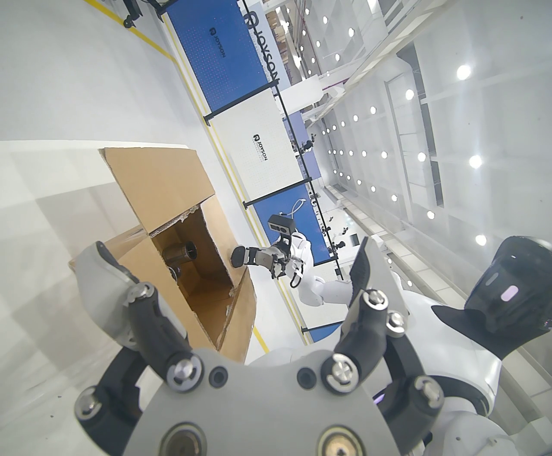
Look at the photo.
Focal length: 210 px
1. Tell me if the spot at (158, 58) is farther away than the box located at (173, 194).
Yes
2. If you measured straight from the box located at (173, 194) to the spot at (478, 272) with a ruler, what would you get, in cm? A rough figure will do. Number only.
638
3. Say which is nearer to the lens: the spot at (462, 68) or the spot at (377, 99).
spot at (462, 68)
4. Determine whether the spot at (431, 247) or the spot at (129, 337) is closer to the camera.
spot at (129, 337)
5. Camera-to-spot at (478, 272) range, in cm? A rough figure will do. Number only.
428
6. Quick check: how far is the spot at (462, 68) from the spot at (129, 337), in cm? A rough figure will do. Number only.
592
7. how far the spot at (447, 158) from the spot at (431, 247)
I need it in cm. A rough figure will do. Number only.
237
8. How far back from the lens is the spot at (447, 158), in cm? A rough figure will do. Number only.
438
